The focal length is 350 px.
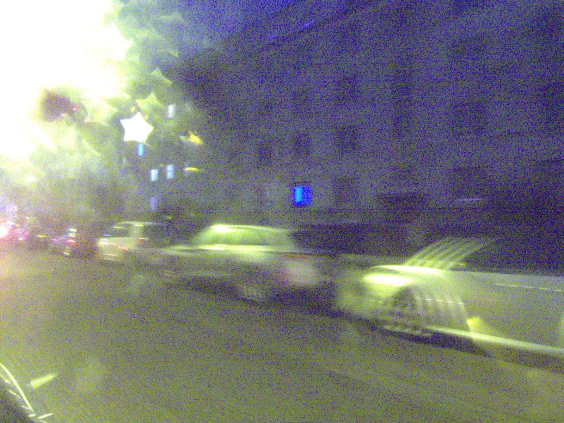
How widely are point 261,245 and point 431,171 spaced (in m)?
13.6

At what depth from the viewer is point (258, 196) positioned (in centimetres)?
2631

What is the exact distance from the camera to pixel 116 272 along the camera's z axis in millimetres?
10155

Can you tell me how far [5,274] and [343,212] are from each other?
15.6 metres

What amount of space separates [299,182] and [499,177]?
11.7 m

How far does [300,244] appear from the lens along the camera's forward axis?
6.04m

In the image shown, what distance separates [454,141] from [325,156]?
7575 millimetres

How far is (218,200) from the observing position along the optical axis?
96.2 ft

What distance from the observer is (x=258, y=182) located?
2603 cm

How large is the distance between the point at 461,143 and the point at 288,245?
549 inches

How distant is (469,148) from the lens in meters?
16.1

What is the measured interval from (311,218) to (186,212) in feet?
27.3

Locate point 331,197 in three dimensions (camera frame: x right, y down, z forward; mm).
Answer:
(3071, -800, 21399)

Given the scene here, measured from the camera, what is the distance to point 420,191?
17775mm

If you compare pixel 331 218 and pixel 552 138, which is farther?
pixel 331 218

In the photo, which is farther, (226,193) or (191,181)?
(191,181)

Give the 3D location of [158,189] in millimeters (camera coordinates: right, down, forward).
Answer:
(-12479, -2199, 36261)

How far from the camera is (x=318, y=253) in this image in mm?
6175

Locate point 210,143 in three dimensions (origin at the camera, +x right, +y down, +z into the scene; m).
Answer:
(-6.24, -5.82, 31.28)

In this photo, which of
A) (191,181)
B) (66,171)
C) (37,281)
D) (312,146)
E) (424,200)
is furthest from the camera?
(191,181)

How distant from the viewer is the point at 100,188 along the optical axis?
7442 cm

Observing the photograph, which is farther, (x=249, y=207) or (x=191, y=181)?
(x=191, y=181)

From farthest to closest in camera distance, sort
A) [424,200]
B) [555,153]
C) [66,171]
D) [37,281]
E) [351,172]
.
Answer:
[66,171] > [351,172] > [424,200] > [555,153] > [37,281]
